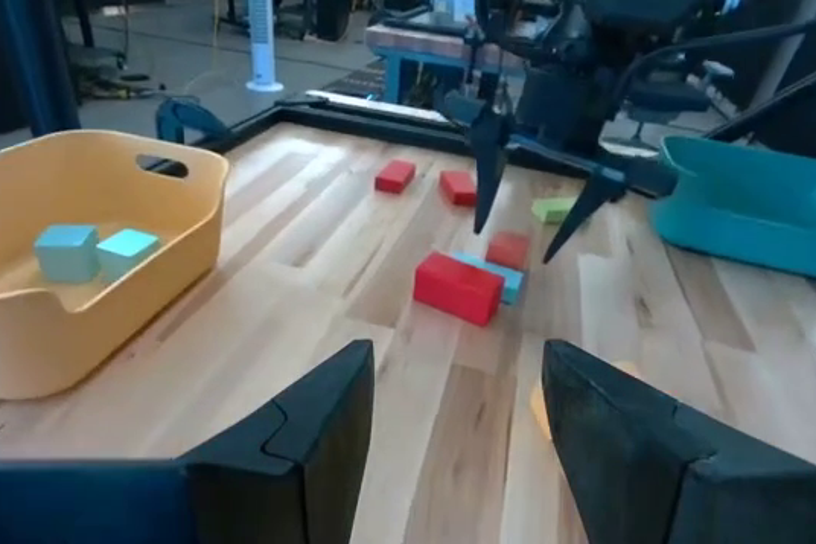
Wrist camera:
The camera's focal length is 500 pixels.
If we only count the gripper's forward direction, how far is the small blue rectangular block @ (512, 276) from the fingertips?

Still 27.1 centimeters.

Gripper needs to go left or right to reach the small blue rectangular block @ (512, 276)?

Right, as far as I can tell.

The yellow bin @ (22, 340) on the left side of the tool? Answer yes or no.

Yes.

What is the distance that the fingertips are from the red block @ (457, 288)?

Estimated at 24.5 centimeters.

